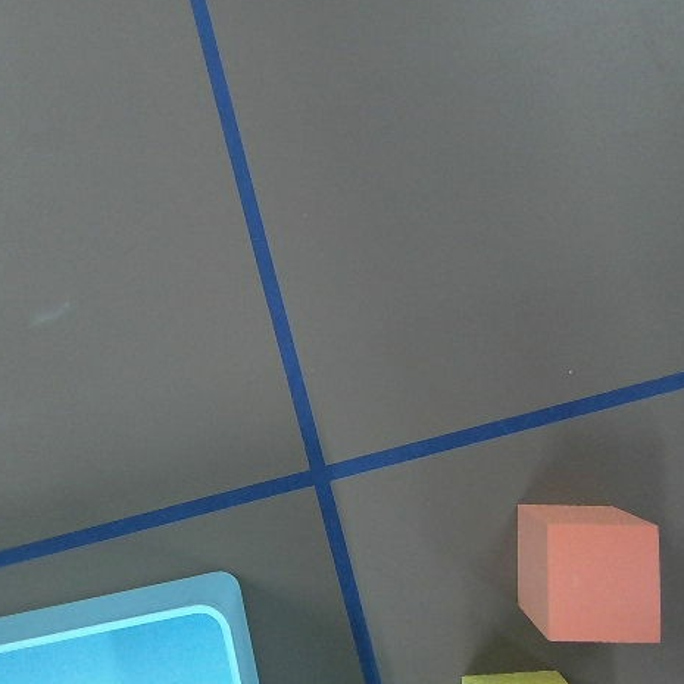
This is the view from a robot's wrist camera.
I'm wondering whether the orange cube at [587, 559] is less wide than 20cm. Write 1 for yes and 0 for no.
1
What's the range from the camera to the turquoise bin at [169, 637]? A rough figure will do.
Roughly 43cm.
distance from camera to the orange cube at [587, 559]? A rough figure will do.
Roughly 37cm.
